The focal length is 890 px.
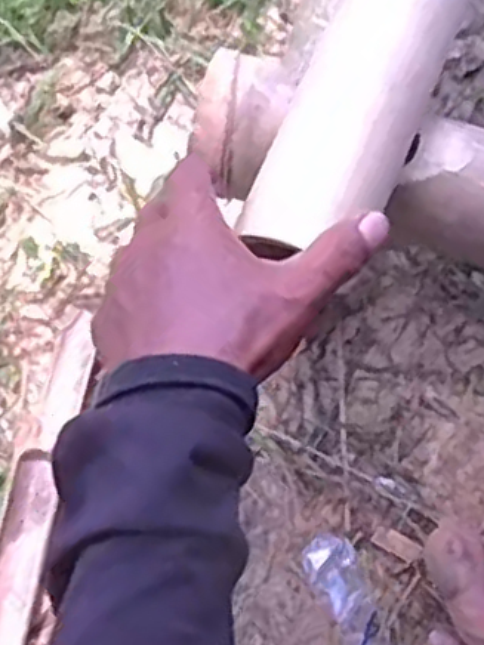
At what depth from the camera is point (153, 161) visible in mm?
679

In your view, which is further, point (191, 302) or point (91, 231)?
point (91, 231)

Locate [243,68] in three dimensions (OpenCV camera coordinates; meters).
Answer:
(0.002, -0.148, 0.525)

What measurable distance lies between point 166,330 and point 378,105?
0.568 feet

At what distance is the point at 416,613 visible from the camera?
0.600 metres

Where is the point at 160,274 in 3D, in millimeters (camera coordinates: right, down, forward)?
(-36, -22, 407)

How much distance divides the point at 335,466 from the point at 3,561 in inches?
9.43

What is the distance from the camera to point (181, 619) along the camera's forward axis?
311 millimetres

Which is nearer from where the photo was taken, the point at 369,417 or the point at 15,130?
the point at 369,417

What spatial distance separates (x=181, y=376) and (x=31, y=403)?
0.326 metres

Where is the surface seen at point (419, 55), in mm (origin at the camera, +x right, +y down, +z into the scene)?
(97, -145, 480)

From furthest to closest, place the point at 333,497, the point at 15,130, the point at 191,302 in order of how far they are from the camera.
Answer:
the point at 15,130
the point at 333,497
the point at 191,302

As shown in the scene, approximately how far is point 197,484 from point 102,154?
1.330ft

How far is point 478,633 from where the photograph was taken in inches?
20.42

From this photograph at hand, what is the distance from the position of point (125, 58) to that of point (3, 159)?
0.123 m

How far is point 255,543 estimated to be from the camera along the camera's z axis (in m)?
0.630

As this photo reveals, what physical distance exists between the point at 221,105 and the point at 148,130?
0.186 m

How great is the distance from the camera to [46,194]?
0.688m

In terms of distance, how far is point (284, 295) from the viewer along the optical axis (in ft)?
1.295

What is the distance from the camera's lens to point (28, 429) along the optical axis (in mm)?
651

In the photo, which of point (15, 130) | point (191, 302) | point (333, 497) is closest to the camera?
point (191, 302)

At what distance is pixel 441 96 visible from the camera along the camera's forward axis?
0.667m
